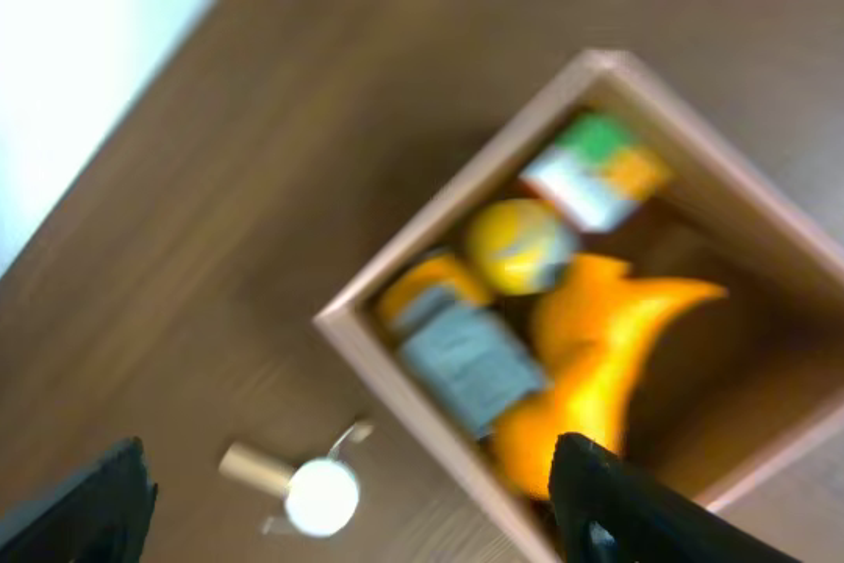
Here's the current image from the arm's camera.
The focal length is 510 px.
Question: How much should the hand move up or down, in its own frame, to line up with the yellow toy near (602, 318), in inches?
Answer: 2.4 down

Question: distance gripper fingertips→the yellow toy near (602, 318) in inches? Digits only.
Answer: 8.4

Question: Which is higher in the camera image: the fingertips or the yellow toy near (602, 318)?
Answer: The yellow toy near (602, 318)

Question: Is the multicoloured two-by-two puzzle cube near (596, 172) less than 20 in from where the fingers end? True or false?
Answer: True

